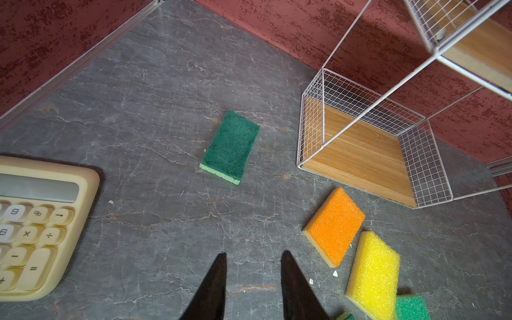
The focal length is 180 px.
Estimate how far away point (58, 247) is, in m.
0.192
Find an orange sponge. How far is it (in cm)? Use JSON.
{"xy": [333, 227], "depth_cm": 30.7}
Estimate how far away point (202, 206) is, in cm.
27.3
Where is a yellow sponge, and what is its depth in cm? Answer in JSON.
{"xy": [372, 287], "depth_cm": 28.4}
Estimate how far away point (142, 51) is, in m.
0.356
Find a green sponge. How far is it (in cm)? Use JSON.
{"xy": [224, 159], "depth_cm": 29.4}
